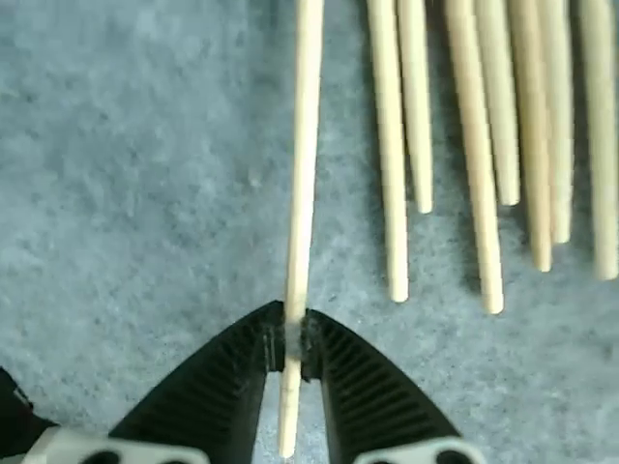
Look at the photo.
Of the two, the surface at <29, 57> and the surface at <114, 322>, the farther is the surface at <114, 322>.
From the lens, the surface at <230, 172> is about 12.3 cm away.
Along the camera's viewing axis, the surface at <572, 151> is 11.2 cm out.
As the crow flies, the surface at <114, 322> to the surface at <563, 188> is 14.8 cm.
